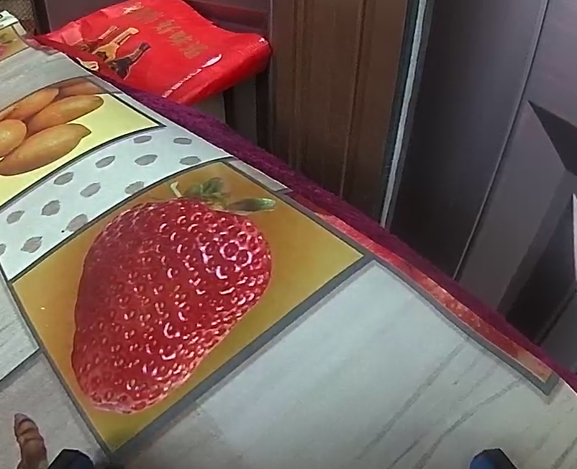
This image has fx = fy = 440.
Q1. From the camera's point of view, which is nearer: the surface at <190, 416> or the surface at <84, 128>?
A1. The surface at <190, 416>

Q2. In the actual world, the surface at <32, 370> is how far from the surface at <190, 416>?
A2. 5.6 centimeters

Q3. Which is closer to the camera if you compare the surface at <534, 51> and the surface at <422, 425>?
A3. The surface at <422, 425>

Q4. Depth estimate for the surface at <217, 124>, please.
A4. 24.5 centimeters

